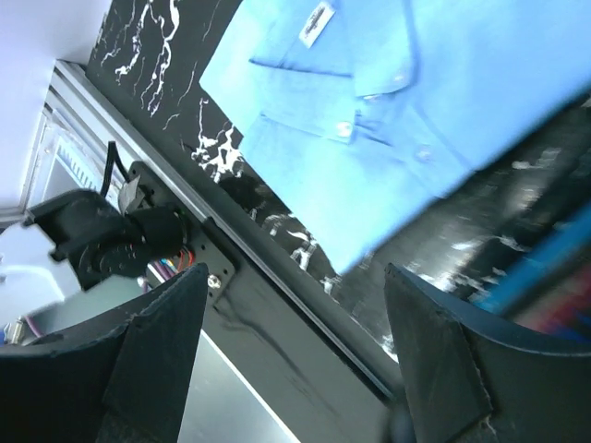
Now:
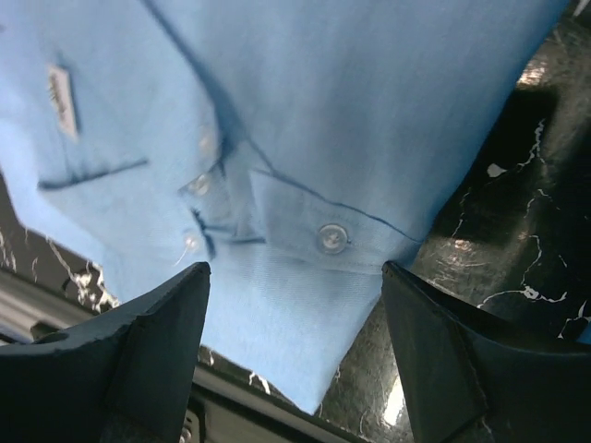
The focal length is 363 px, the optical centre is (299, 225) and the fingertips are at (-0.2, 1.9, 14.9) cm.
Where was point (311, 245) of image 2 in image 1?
[411, 153]
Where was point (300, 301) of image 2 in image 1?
[384, 186]
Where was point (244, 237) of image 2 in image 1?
[377, 137]
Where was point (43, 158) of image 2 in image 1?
[267, 47]
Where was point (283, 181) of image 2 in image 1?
[419, 113]
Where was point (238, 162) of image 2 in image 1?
[405, 95]
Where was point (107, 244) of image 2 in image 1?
[268, 115]
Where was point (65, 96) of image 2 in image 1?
[321, 21]
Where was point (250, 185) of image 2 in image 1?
[403, 109]
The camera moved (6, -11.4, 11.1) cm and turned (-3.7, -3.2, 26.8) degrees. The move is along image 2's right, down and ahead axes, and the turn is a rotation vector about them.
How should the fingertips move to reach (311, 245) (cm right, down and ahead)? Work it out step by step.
Match in image 1: (411, 153)
Lens distortion: small
Corrected for the turn = (411, 153) rotated by (3.7, 3.2, -26.8) degrees = (383, 78)
Disparity in y = 78 - 245 = -167 px
Pixels from centre = 78 - 225 = -147 px
Depth = (focal length * move down - pixels from centre * move ahead) / disparity = (363 * (-11.4) - (-147) * 11.1) / (-167) = (-4138.2 - (-1631.7)) / (-167) = -2506.5 / (-167) = 15.0 cm
Right of the camera = (x - centre x) * depth / focal length = (311 - 299) * 15.0 / 363 = 0.5 cm
Down from the camera = (y - centre y) * depth / focal length = (245 - 225) * 15.0 / 363 = 0.8 cm
From the fingertips = (right, down, depth) - fingertips = (0.5, 0.8, 15.0) - (-0.2, 1.9, 14.9) = (0.7, -1.1, 0.1) cm
Is that point where the fingertips would close? maybe
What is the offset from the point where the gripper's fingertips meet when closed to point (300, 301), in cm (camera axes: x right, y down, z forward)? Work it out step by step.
Match in image 1: (384, 186)
Lens distortion: small
Corrected for the turn = (384, 186) rotated by (3.7, 3.2, -26.8) degrees = (373, 122)
Disparity in y = 122 - 301 = -179 px
Pixels from centre = 122 - 225 = -103 px
Depth = (focal length * move down - pixels from centre * move ahead) / disparity = (363 * (-11.4) - (-103) * 11.1) / (-179) = (-4138.2 - (-1143.3)) / (-179) = -2994.9 / (-179) = 16.7 cm
Right of the camera = (x - centre x) * depth / focal length = (300 - 299) * 16.7 / 363 = 0.0 cm
Down from the camera = (y - centre y) * depth / focal length = (301 - 225) * 16.7 / 363 = 3.5 cm
From the fingertips = (right, down, depth) - fingertips = (0.0, 3.5, 16.7) - (-0.2, 1.9, 14.9) = (0.2, 1.6, 1.8) cm
Is that point where the fingertips would close? no
